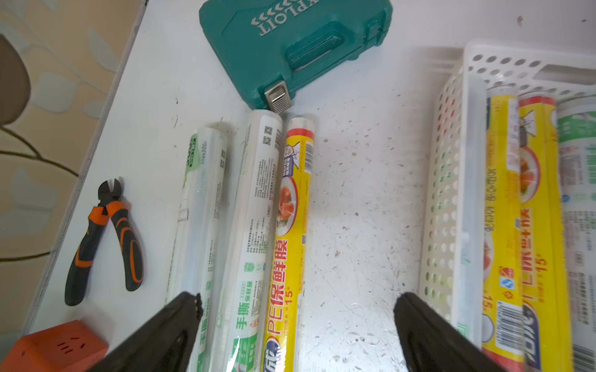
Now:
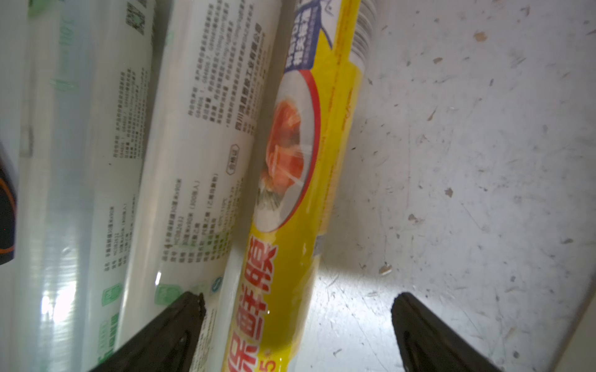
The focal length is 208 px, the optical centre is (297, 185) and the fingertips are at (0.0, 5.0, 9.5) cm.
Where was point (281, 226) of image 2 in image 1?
[287, 232]
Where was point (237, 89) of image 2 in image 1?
[269, 185]
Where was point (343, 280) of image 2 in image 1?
[319, 264]
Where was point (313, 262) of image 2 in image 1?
[303, 246]
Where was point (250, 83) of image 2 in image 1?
[272, 183]
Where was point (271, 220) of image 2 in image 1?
[283, 230]
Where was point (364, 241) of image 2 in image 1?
[325, 242]
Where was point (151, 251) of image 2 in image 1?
[242, 249]
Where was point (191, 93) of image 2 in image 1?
[255, 189]
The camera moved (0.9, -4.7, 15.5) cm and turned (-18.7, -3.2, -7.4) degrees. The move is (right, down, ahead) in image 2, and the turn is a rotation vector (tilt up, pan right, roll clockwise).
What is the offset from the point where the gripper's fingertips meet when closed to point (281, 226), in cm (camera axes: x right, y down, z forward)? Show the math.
Match in image 1: (287, 232)
Lens distortion: small, but non-square pixels can throw off triangulation
Estimated depth ≈ 9.3 cm
Right of the camera = (x - centre x) × depth / focal length = (281 - 297) × 9.3 / 208 = -0.7 cm
Down from the camera = (y - centre y) × depth / focal length = (226 - 185) × 9.3 / 208 = 1.8 cm
Offset = (right, down, depth) - fingertips = (-0.7, 1.8, 9.3) - (0.0, 5.0, 9.5) = (-0.7, -3.2, -0.2) cm
Would closing now pinch that exact spot? no
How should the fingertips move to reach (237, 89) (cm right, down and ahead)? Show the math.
Match in image 1: (269, 185)
Lens distortion: small
Corrected for the turn = (269, 185) rotated by (18.7, 3.2, 7.4) degrees = (284, 112)
Disparity in x = 284 - 237 = 47 px
Pixels from centre = 284 - 297 = -13 px
Depth = (focal length × move right - pixels from centre × move ahead) / disparity = (208 × 0.9 - (-13) × 15.5) / 47 = (187.2 - (-201.5)) / 47 = 388.7 / 47 = 8.3 cm
Right of the camera ≈ -2.4 cm
Down from the camera ≈ -3.6 cm
Offset = (right, down, depth) - fingertips = (-2.4, -3.6, 8.3) - (0.0, 5.0, 9.5) = (-2.4, -8.6, -1.2) cm
Would closing now pinch that exact spot? no
